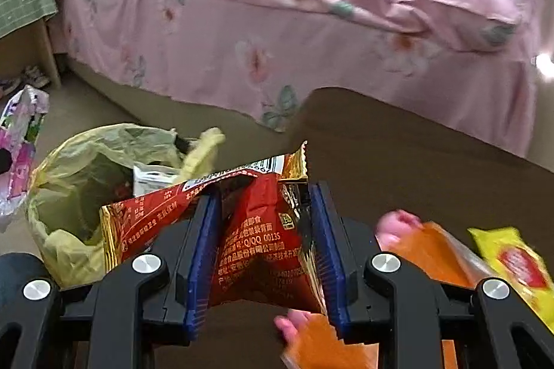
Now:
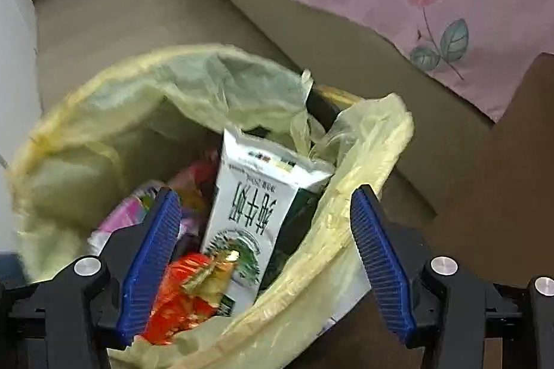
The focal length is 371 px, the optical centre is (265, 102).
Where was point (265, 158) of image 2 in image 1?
[157, 174]
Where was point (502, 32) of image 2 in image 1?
[313, 86]
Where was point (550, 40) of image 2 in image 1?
[346, 79]
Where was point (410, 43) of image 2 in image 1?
[260, 112]
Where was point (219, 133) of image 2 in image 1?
[131, 168]
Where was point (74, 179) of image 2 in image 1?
[56, 197]
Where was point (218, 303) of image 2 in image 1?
hidden
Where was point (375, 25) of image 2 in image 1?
[236, 106]
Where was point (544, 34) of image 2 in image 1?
[339, 77]
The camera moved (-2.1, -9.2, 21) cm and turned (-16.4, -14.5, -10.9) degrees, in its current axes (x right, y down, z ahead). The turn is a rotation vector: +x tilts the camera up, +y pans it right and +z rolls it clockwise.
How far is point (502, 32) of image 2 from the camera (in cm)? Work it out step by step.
In image 1: (313, 86)
Lens distortion: too large to triangulate
Depth by eye ≈ 37.9 cm
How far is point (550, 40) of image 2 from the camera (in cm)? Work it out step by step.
In image 1: (346, 79)
Lens distortion: too large to triangulate
Depth by eye ≈ 32.0 cm
